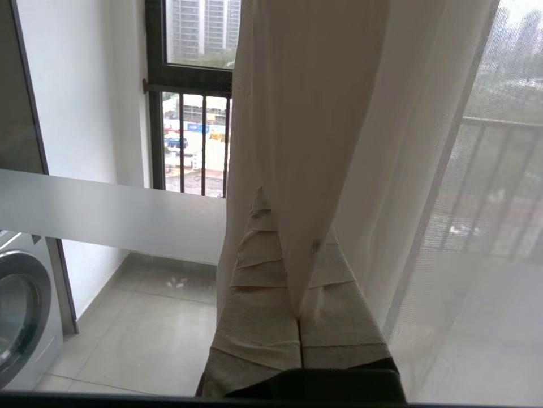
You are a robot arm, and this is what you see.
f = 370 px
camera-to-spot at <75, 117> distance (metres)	1.49
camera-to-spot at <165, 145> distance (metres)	2.00
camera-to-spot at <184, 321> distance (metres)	1.83
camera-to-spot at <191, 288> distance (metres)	2.04
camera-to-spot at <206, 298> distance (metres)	1.98
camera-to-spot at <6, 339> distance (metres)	1.21
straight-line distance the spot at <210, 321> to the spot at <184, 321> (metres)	0.13
